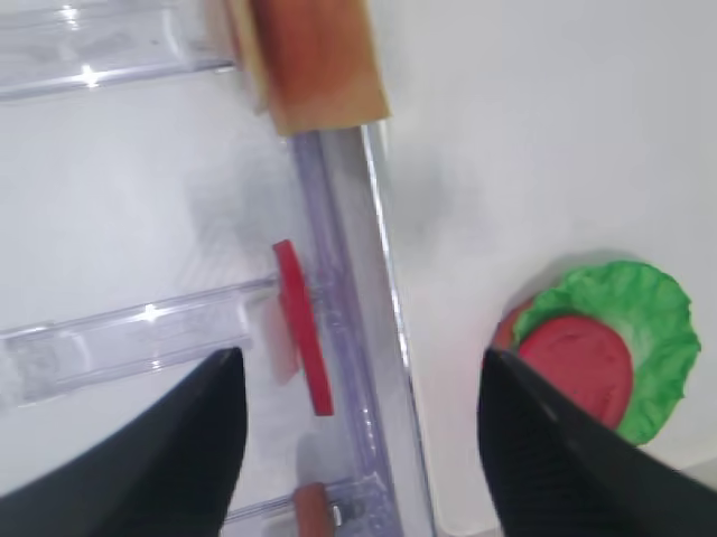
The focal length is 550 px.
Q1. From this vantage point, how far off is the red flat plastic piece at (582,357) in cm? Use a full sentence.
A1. From the viewpoint of this photo, the red flat plastic piece at (582,357) is 30.5 centimeters away.

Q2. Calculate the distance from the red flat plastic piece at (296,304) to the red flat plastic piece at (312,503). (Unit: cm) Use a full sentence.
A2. In the real scene, the red flat plastic piece at (296,304) and the red flat plastic piece at (312,503) are separated by 13.2 centimeters, point to point.

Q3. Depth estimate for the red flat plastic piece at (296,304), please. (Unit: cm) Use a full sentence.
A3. The distance between the lens and the red flat plastic piece at (296,304) is 21.6 centimeters.

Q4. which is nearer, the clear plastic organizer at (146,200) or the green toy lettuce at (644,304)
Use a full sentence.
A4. Between the green toy lettuce at (644,304) and the clear plastic organizer at (146,200), the nearer to the camera turns out to be the clear plastic organizer.

